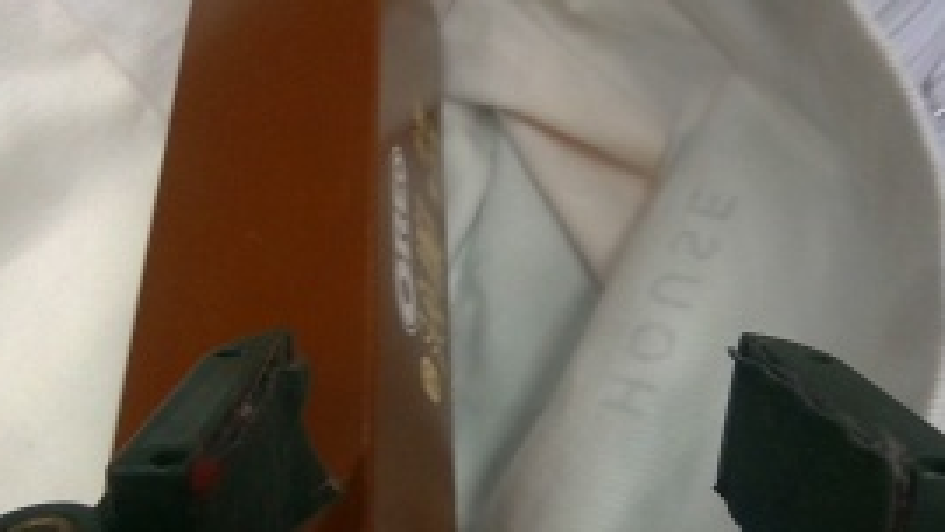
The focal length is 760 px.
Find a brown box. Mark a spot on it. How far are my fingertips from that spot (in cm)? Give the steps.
Where the fingertips would meet: pixel (509, 414), depth ~ 11.4 cm
Brown box: pixel (299, 232), depth ~ 13.9 cm
Ahead = object depth - fingertip depth = 13.9 - 11.4 = 2.5 cm
Right of the fingertips ~ -3.6 cm
Down from the fingertips ~ -3.2 cm
Total distance = sqrt(ahead**2 + right**2 + down**2) = sqrt(2.5**2 + (-3.6)**2 + (-3.2)**2) = 5.4 cm
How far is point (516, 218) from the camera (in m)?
0.215
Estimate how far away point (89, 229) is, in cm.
21.3
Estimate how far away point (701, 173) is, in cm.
16.5
